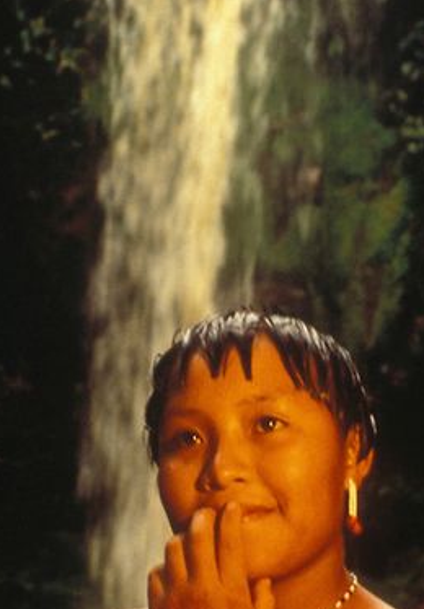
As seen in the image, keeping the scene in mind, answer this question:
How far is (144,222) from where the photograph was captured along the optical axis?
9.50 meters

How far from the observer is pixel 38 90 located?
10.0m

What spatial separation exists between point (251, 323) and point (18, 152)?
8.97 meters

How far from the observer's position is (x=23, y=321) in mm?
10200

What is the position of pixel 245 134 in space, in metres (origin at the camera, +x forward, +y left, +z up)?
(9.59, -0.22, 1.11)

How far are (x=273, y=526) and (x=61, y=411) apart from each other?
9067 millimetres

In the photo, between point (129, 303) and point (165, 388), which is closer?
point (165, 388)

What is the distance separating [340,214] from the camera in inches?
376

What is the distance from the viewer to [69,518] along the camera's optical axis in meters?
10.0

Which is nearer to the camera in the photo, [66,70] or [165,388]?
[165,388]

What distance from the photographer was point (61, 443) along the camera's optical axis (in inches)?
399

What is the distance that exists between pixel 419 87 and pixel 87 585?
3.90m

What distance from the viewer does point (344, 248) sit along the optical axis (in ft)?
31.3

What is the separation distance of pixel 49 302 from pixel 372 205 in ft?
7.58

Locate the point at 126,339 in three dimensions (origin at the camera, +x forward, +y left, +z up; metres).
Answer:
(9.59, 0.56, -0.23)

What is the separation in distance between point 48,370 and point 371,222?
8.08ft

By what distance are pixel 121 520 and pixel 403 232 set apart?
2607 mm

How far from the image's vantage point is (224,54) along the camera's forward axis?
9580mm

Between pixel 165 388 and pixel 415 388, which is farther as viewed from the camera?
pixel 415 388

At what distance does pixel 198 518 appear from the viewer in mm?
1087

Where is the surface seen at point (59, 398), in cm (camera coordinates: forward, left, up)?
(1014, 106, -65)
